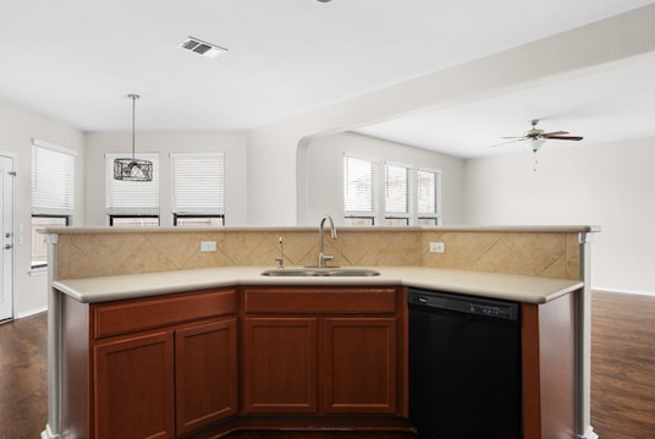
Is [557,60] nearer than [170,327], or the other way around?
[170,327]

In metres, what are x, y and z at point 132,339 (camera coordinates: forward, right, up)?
(1.98, -0.89, -0.55)

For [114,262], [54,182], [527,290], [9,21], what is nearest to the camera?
[527,290]

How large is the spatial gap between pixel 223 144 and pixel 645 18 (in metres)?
5.27

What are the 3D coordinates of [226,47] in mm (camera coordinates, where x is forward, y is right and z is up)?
(3677, -833, 1420)

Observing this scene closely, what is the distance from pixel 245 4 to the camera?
2.99 metres

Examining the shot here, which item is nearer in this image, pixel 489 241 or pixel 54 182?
pixel 489 241

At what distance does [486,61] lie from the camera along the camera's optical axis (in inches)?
150

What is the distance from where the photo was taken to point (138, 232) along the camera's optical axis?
8.82 ft

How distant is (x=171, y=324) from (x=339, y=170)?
5.04m

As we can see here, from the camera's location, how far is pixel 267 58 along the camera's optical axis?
3.91m

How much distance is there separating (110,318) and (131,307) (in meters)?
0.10

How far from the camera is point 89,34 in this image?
3.41 m

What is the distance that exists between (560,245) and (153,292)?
2.11m

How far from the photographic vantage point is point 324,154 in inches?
263

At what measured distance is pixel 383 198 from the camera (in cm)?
768

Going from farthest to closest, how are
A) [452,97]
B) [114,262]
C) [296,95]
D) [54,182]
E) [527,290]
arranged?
[54,182]
[296,95]
[452,97]
[114,262]
[527,290]

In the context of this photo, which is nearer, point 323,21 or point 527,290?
point 527,290

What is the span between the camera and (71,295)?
1.97 meters

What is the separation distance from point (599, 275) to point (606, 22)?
5.86 metres

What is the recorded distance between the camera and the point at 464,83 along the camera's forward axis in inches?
156

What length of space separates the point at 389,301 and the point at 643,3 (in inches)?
101

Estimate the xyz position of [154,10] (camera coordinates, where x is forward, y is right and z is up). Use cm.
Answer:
(306, -119, 143)
